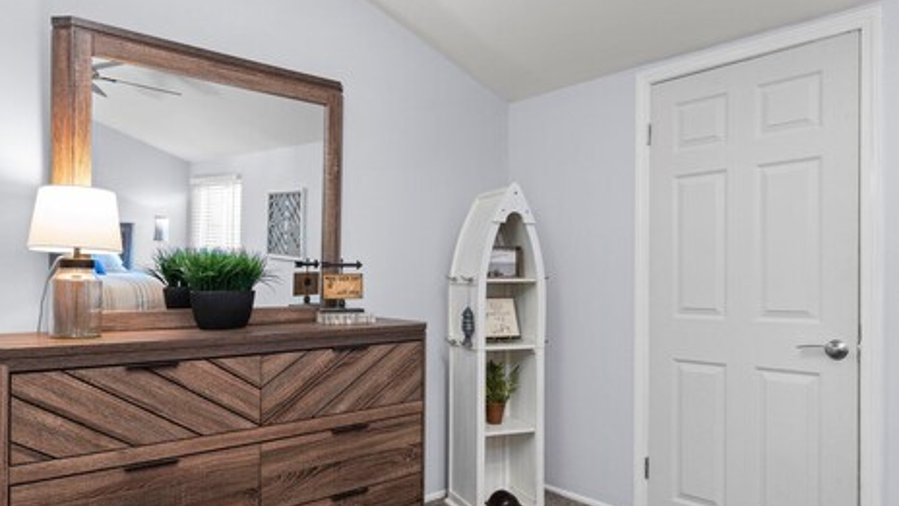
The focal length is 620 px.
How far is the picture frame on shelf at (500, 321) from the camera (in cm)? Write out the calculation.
Edge pixels: (502, 297), (502, 340)
Physical span: about 20.8 cm
Span in the image = 340 - 297 = 43 px
Depth = focal length * physical span / span in the image = 620 * 20.8 / 43 = 299.9 cm
